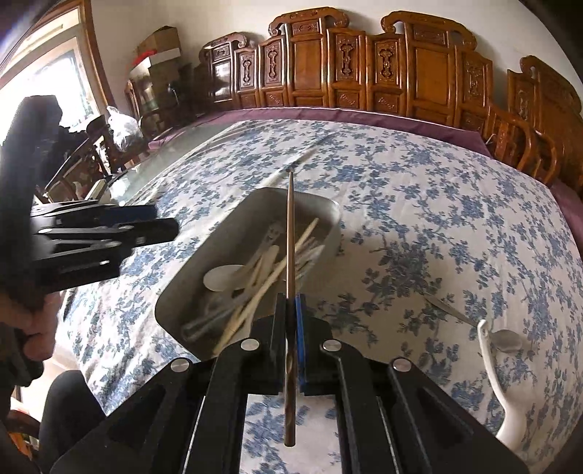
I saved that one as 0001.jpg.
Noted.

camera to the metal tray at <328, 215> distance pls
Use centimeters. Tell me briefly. The metal tray at <328, 215> sits 26.1cm from the camera.
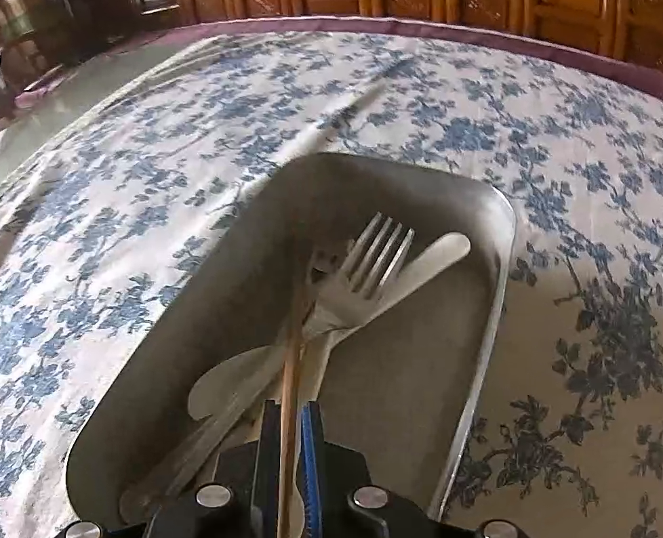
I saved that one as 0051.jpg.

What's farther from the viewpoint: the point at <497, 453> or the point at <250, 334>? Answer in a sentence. Out of the point at <497, 453> and the point at <250, 334>, the one further from the camera is the point at <250, 334>.
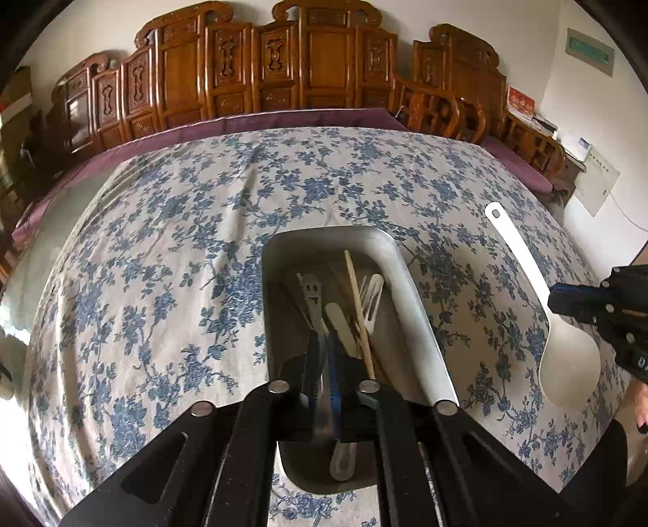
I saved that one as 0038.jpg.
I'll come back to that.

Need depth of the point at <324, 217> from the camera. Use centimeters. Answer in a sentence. The estimated depth of the point at <324, 217> from the camera is 32.2cm.
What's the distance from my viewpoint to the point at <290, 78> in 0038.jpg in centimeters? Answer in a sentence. From the lens, the point at <290, 78> in 0038.jpg is about 87.9cm away.
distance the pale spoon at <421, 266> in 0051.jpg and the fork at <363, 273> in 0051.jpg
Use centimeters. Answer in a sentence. Measured in 3D, the distance from the pale spoon at <421, 266> in 0051.jpg to the fork at <363, 273> in 0051.jpg is 2.8cm.
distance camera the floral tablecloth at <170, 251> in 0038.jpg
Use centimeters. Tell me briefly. The floral tablecloth at <170, 251> in 0038.jpg sits 27.3cm from the camera.
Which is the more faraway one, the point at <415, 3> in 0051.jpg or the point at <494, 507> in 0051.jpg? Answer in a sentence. Of the point at <415, 3> in 0051.jpg and the point at <494, 507> in 0051.jpg, the one farther from the camera is the point at <415, 3> in 0051.jpg.
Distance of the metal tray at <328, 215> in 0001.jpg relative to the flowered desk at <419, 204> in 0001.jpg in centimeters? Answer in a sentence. The actual distance between the flowered desk at <419, 204> in 0001.jpg and the metal tray at <328, 215> in 0001.jpg is close to 16.2cm.
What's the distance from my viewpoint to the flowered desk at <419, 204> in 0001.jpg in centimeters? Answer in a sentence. The camera is separated from the flowered desk at <419, 204> in 0001.jpg by 30.1cm.
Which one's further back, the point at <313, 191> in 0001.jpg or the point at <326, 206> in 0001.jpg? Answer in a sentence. Of the two, the point at <313, 191> in 0001.jpg and the point at <326, 206> in 0001.jpg, the farther is the point at <313, 191> in 0001.jpg.
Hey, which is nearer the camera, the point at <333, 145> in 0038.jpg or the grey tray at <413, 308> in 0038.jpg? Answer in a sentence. For the point at <333, 145> in 0038.jpg versus the grey tray at <413, 308> in 0038.jpg, closer to the camera is the grey tray at <413, 308> in 0038.jpg.
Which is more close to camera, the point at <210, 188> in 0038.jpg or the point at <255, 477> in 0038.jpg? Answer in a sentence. Of the point at <210, 188> in 0038.jpg and the point at <255, 477> in 0038.jpg, the one in front from the camera's view is the point at <255, 477> in 0038.jpg.
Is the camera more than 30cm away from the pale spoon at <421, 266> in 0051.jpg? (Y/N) N.
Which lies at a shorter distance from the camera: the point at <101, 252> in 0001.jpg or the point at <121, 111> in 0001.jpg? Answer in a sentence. In the comparison between the point at <101, 252> in 0001.jpg and the point at <121, 111> in 0001.jpg, the closer to the camera is the point at <101, 252> in 0001.jpg.
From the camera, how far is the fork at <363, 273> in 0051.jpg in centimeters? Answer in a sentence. Looking through the camera, the fork at <363, 273> in 0051.jpg is about 20.2cm away.
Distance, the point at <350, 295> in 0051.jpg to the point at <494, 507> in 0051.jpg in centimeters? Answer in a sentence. The segment joining the point at <350, 295> in 0051.jpg and the point at <494, 507> in 0051.jpg has a length of 11.7cm.
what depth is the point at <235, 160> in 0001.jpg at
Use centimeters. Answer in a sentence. From the look of it, the point at <235, 160> in 0001.jpg is 48.6cm from the camera.
